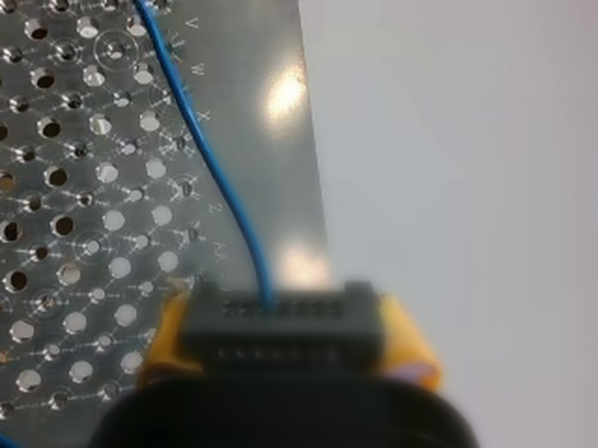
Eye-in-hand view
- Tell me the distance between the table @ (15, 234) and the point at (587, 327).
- 0.289 m.
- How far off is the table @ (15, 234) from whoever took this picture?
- 0.221 m.
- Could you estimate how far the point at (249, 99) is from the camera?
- 0.249 m.
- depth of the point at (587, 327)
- 0.312 m.
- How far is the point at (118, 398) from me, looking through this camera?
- 0.228 m.
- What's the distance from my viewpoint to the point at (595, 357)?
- 0.313 m.
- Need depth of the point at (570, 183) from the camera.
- 0.310 m.
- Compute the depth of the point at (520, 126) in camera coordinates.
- 0.301 m.
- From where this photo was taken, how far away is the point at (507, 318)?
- 0.296 m.
